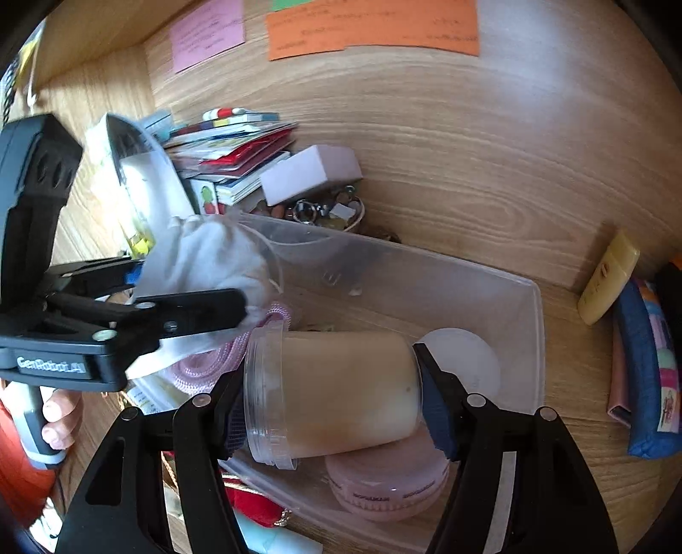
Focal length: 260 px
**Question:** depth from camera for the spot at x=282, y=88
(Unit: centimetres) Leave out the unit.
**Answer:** 22.5

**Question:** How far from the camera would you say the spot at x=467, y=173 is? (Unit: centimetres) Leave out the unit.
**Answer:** 21.0

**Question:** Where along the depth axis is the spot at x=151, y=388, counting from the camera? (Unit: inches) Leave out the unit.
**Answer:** 5.7

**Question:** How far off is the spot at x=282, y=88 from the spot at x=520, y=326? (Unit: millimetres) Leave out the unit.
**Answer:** 308

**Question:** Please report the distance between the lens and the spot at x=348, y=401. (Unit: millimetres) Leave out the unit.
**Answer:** 88

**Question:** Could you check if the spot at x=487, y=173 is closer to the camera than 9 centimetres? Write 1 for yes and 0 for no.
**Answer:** 0

